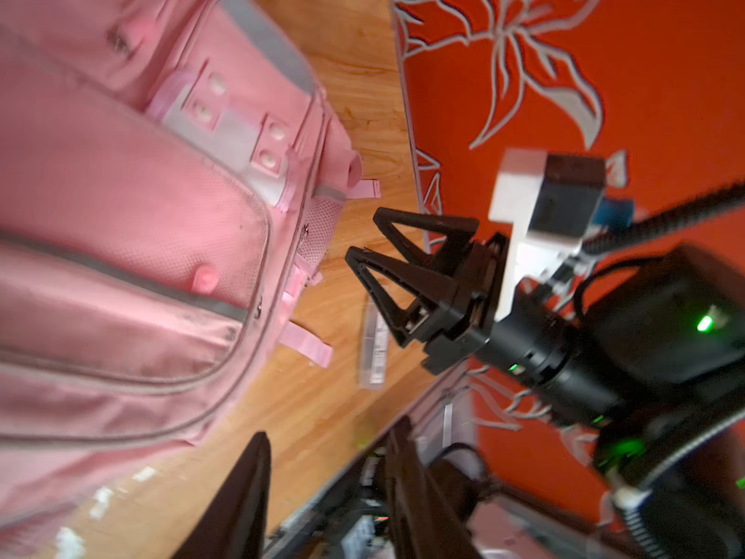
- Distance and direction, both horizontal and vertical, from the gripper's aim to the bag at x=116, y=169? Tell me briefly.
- Approximately 12.4 cm to the left and 5.3 cm up.
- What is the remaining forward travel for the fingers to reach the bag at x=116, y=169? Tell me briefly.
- Estimated 13.3 cm.
